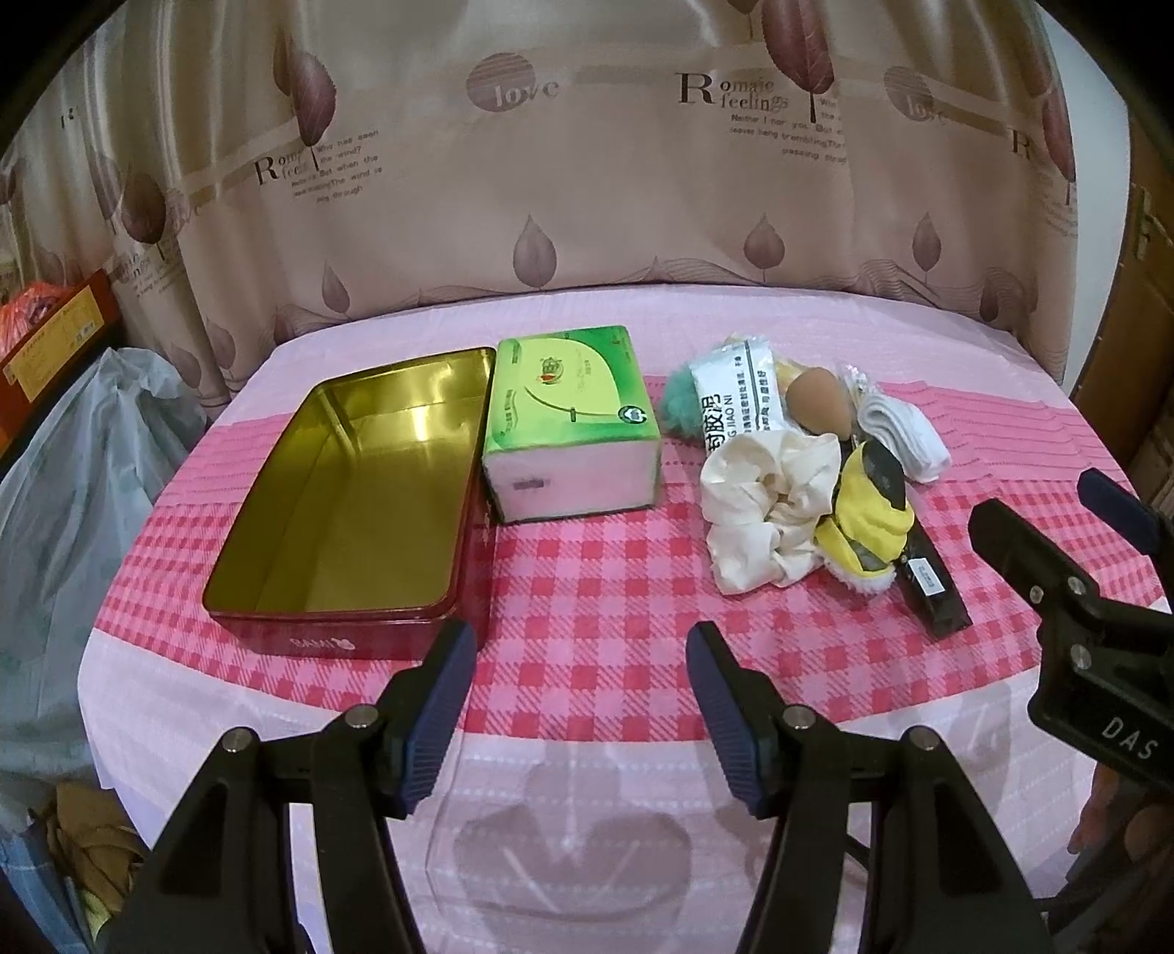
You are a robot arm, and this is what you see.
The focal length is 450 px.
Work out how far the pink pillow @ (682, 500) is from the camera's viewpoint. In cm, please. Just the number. Not in view.
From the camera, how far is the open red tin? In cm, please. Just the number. 30.6
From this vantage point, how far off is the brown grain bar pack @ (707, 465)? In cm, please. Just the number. Brown grain bar pack not visible.
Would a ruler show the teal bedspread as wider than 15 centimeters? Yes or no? Not in the image.
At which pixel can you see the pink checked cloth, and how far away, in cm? (588, 610), 23.0 centimeters
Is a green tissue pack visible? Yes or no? Yes.
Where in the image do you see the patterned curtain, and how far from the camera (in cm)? (588, 145), 37.4 centimeters
